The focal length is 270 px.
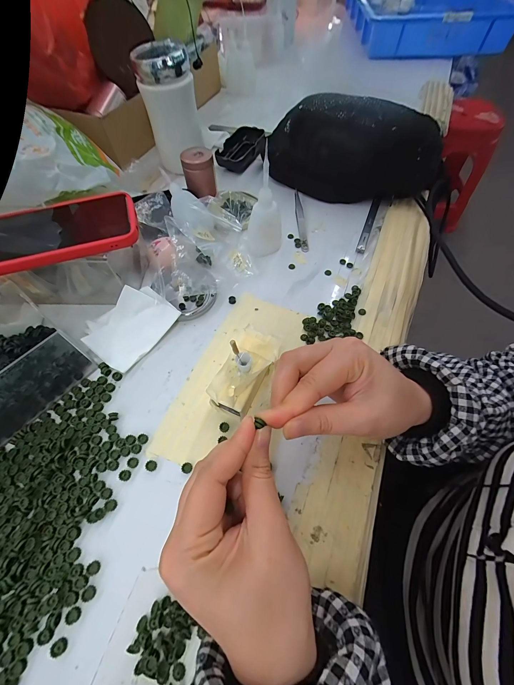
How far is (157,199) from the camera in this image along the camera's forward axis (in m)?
0.369

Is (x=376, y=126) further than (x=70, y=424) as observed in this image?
Yes

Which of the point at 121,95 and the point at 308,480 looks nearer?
the point at 308,480

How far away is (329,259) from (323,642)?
352 mm

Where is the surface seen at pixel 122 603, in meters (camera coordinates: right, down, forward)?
(-0.097, 0.188, 0.196)

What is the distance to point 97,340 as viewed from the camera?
0.287 meters

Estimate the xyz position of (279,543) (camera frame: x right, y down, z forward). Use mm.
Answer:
(12, 104, 141)

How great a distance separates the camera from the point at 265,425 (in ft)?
0.569

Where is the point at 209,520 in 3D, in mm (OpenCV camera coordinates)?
(-24, 90, 137)

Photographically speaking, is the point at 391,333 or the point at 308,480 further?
the point at 391,333

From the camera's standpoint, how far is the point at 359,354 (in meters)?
0.186

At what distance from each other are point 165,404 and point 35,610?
16.3 cm

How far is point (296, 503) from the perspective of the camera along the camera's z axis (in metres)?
0.225

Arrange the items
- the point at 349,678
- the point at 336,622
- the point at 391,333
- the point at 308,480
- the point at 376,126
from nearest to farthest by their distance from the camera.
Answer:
the point at 349,678, the point at 336,622, the point at 308,480, the point at 391,333, the point at 376,126

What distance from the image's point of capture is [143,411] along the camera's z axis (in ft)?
0.868

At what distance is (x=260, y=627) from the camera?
126 mm

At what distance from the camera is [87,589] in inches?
7.81

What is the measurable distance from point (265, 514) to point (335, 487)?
10.8cm

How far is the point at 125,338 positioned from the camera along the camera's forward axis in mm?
294

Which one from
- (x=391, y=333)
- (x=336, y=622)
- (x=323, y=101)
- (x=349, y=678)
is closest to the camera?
(x=349, y=678)

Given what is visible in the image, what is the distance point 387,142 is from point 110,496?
500 millimetres

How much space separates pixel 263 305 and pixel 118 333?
164 millimetres

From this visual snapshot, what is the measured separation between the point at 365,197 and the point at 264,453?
0.418 meters
